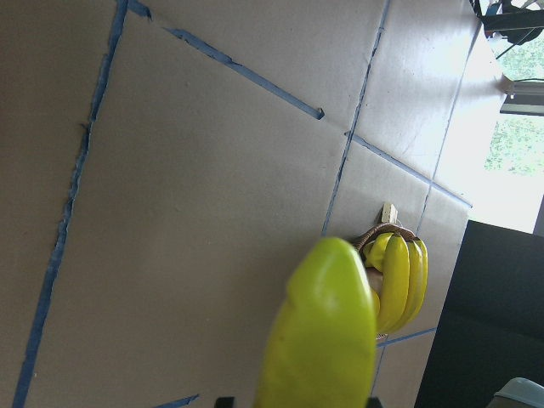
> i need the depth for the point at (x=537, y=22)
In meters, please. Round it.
about 1.00 m
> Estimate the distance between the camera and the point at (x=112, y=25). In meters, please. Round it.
about 0.32 m
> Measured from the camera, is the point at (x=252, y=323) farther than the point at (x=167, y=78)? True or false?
true
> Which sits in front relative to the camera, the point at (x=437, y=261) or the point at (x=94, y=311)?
the point at (x=94, y=311)
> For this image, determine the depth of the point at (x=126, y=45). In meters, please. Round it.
about 0.33 m
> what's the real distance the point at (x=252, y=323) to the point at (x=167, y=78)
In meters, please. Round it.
about 0.34 m
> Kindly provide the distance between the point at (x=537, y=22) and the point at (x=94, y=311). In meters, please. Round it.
about 1.20 m
